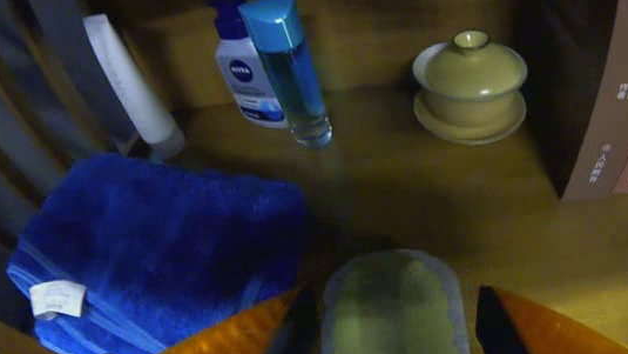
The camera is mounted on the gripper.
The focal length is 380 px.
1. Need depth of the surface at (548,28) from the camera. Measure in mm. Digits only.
202
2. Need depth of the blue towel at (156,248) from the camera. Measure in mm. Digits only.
200
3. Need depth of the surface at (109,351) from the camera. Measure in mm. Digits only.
178
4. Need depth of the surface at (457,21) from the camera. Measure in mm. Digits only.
280
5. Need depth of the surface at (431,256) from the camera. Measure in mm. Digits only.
203
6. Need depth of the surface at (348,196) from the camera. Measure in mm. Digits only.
270
